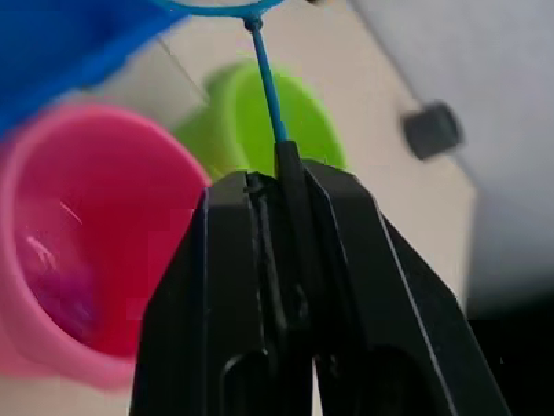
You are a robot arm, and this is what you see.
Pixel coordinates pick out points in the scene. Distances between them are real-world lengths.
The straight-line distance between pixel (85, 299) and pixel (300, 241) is 22 cm.
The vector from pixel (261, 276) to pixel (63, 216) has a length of 22 cm.
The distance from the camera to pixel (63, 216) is 26 cm.
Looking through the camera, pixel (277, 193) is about 8 cm away.
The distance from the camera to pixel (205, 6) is 18 cm.
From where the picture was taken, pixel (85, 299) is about 26 cm away.
